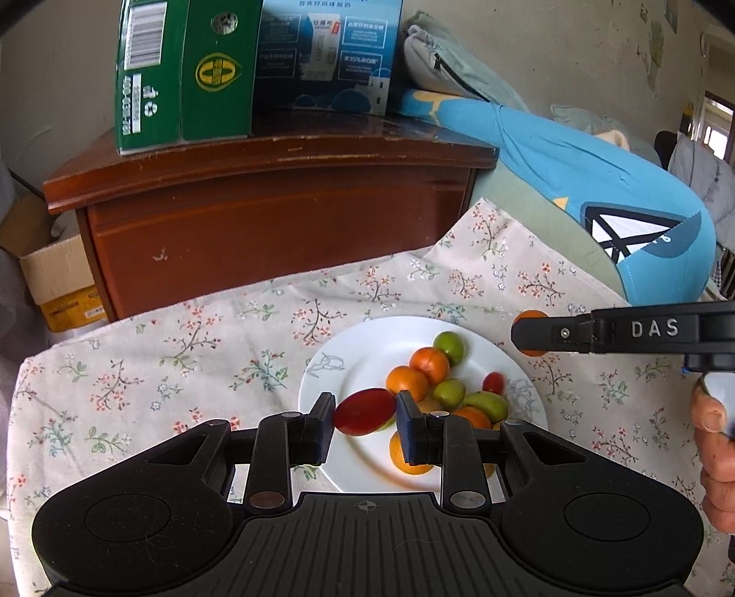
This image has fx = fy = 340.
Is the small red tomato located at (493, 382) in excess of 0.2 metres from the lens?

Yes

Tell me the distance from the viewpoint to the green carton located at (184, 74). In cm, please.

It's 17.9 centimetres away.

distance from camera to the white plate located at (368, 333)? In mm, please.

The depth is 315 millimetres.

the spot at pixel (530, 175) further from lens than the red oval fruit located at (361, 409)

Yes

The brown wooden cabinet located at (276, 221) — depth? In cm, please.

Maybe 31.6 centimetres.

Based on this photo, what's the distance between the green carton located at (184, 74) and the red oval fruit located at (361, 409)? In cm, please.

Around 26.0 centimetres.

